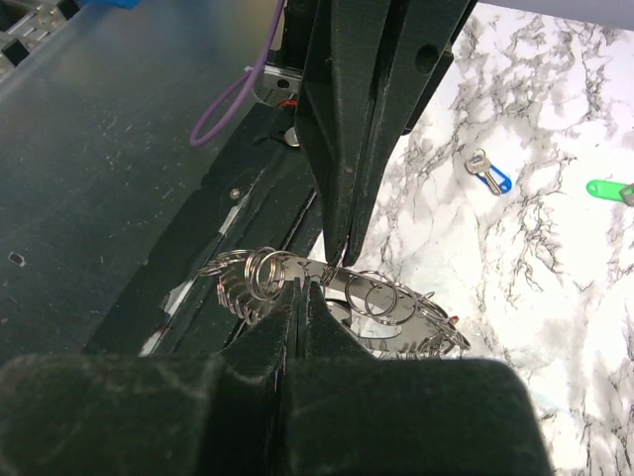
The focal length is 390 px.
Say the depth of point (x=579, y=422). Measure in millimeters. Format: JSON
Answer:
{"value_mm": 306}
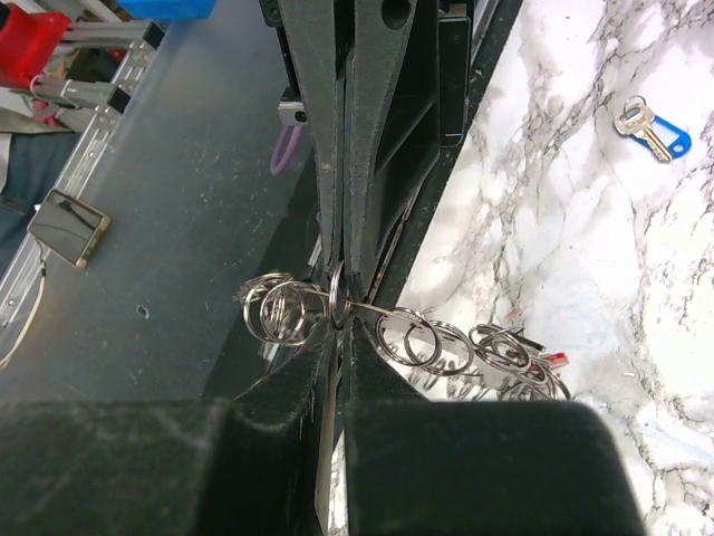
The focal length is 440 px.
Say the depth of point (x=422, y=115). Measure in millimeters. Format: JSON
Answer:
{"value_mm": 155}
